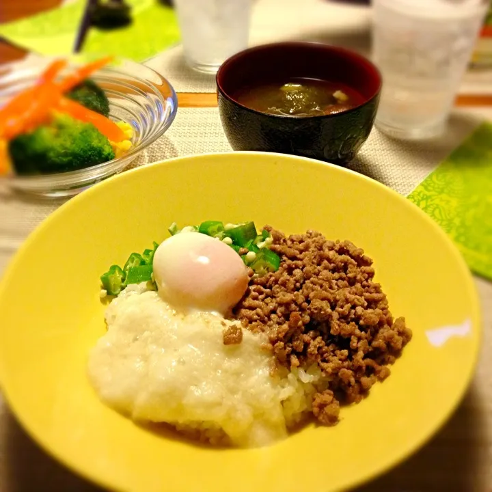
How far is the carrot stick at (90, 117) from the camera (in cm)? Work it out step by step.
Edge pixels: (59, 100), (123, 137)
Real size ≈ 4.2 cm
Apparent size = √((123 - 59)² + (137 - 100)²) = 74 px
Focal length ≈ 590 px
Depth = focal length × real size / apparent size = 590 × 4.2 / 74 = 33.5 cm
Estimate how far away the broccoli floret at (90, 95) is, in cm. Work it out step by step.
Edge pixels: (67, 92), (108, 115)
Real size ≈ 2.6 cm
Apparent size = √((108 - 67)² + (115 - 92)²) = 47 px
Depth = focal length × real size / apparent size = 590 × 2.6 / 47 = 32.6 cm
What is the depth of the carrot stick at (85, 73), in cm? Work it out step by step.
Edge pixels: (61, 90), (110, 56)
Real size ≈ 3.1 cm
Apparent size = √((110 - 61)² + (90 - 56)²) = 60 px
Depth = focal length × real size / apparent size = 590 × 3.1 / 60 = 30.5 cm
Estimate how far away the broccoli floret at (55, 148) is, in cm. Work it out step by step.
Edge pixels: (11, 163), (107, 139)
Real size ≈ 4.9 cm
Apparent size = √((107 - 11)² + (163 - 139)²) = 99 px
Depth = focal length × real size / apparent size = 590 × 4.9 / 99 = 29.2 cm
